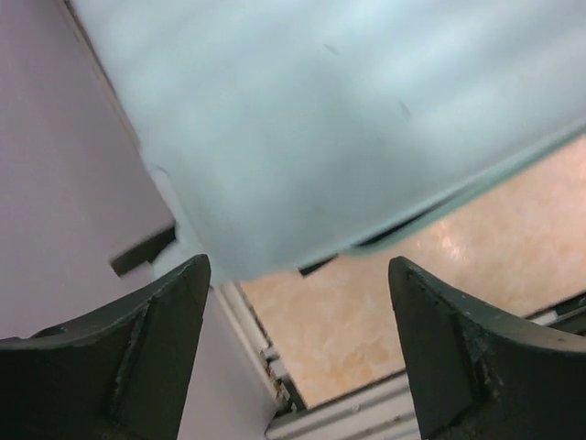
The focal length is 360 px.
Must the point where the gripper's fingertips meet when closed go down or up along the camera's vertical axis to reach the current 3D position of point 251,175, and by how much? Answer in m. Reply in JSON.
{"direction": "up", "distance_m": 0.041}

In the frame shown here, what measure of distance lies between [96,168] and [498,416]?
18.46 inches

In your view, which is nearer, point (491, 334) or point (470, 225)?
point (491, 334)

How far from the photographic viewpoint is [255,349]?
46.9 centimetres

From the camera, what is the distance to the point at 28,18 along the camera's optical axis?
1.493 feet

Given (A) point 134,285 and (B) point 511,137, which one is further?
(A) point 134,285

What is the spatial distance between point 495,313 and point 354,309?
0.331 metres

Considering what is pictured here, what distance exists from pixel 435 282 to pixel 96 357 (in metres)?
0.092

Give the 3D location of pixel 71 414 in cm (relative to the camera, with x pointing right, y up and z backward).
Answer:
(-4.1, -3.5, -6.4)

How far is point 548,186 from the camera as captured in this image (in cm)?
35.1

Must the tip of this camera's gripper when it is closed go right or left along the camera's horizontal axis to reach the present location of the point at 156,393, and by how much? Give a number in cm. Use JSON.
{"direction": "left", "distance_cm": 3.9}

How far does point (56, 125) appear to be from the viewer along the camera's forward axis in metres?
0.405

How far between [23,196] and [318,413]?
0.393 meters

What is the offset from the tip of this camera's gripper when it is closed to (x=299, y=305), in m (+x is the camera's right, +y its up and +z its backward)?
(0.002, -0.082, -0.277)

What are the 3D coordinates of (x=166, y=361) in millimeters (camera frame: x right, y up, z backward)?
(-38, -41, -102)

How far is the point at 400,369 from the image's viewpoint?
1.318 ft

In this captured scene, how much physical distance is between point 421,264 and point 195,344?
12.15 inches

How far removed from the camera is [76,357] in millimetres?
62

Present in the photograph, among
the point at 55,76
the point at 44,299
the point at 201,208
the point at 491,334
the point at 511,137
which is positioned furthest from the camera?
the point at 55,76

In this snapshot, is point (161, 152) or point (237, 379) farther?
point (237, 379)

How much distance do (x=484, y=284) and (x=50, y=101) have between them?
0.531 metres

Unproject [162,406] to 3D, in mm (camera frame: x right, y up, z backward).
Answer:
(-38, -52, -99)

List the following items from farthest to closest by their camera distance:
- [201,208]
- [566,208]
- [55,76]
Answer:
1. [55,76]
2. [566,208]
3. [201,208]

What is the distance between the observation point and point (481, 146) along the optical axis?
0.511 ft

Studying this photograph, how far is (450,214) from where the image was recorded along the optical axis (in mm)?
376

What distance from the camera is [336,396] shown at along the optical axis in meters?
0.424

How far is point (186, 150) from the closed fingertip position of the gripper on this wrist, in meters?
0.083
